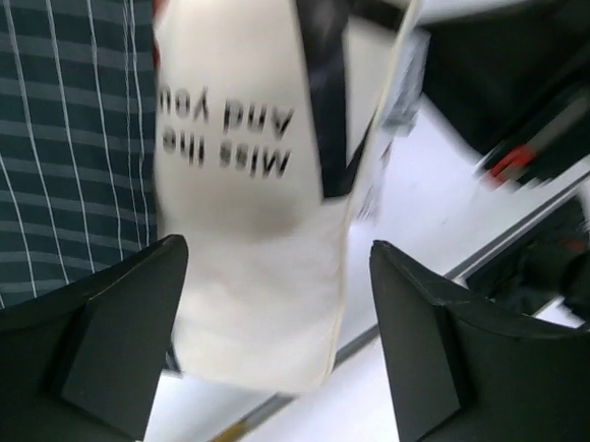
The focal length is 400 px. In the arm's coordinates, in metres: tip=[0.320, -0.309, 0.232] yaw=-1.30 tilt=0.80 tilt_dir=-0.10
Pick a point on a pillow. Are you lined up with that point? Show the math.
Pillow: pixel (242, 76)
Spot straight below the gripper: (256, 230)
Gap right in the image ~ -0.009 m
Gap up in the image ~ 0.064 m
Image right, in the arm's axes = (cos(yaw), sin(yaw)) = (cos(-1.30), sin(-1.30)) = (0.267, -0.964)
Image up, in the arm's axes = (-sin(yaw), cos(yaw)) = (0.964, 0.267)
Move = gap right * image right + gap up * image up = -0.009 * (0.267, -0.964) + 0.064 * (0.964, 0.267) = (0.059, 0.026) m
Goal = tip + move = (0.320, -0.309) + (0.059, 0.026) = (0.379, -0.283) m
Distance to move = sqrt(0.059**2 + 0.026**2) = 0.064 m
Lined up (within 0.02 m)? 0.064 >= 0.02, so no
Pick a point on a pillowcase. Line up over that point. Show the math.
Pillowcase: pixel (59, 107)
Spot straight below the gripper: (256, 230)
Gap right in the image ~ -0.091 m
Gap up in the image ~ 0.058 m
Image right, in the arm's axes = (cos(yaw), sin(yaw)) = (cos(-1.30), sin(-1.30)) = (0.267, -0.964)
Image up, in the arm's axes = (-sin(yaw), cos(yaw)) = (0.964, 0.267)
Move = gap right * image right + gap up * image up = -0.091 * (0.267, -0.964) + 0.058 * (0.964, 0.267) = (0.032, 0.103) m
Goal = tip + move = (0.320, -0.309) + (0.032, 0.103) = (0.352, -0.206) m
Distance to move = sqrt(0.032**2 + 0.103**2) = 0.108 m
Already lined up (within 0.02 m)? 0.108 >= 0.02, so no
